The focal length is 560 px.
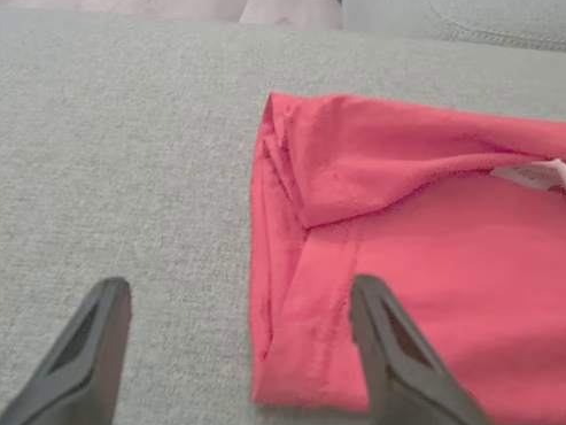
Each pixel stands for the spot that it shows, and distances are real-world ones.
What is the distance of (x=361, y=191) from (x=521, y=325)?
0.218ft

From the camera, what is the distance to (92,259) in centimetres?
18.0

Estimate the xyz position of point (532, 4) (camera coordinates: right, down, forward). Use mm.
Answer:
(252, -211, 601)

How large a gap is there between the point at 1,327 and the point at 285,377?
0.08m

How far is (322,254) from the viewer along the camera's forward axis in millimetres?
181

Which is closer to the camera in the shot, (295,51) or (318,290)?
(318,290)

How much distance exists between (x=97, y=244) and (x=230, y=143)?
0.265 feet

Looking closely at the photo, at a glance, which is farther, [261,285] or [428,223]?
[428,223]

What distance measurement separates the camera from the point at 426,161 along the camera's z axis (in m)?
0.21

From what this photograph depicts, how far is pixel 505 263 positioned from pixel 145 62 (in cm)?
22.2

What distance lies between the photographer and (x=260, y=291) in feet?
0.56

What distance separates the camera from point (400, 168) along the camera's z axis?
204 mm

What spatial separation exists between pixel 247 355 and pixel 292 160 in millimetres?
79

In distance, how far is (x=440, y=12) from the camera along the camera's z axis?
61.9 cm

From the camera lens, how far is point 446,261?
18.6cm

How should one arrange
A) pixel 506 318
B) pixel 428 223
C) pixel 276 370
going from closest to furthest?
1. pixel 276 370
2. pixel 506 318
3. pixel 428 223

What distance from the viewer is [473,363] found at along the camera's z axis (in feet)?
0.50

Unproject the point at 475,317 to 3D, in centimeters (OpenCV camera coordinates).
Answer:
(5.7, 3.1, 16.8)

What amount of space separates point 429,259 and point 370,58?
0.19 meters

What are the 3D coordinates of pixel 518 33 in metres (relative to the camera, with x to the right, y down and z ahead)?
(0.227, -0.173, 0.573)

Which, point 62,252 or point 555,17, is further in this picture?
point 555,17

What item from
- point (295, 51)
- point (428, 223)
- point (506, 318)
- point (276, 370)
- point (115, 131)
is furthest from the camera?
point (295, 51)

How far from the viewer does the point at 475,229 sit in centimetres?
20.1
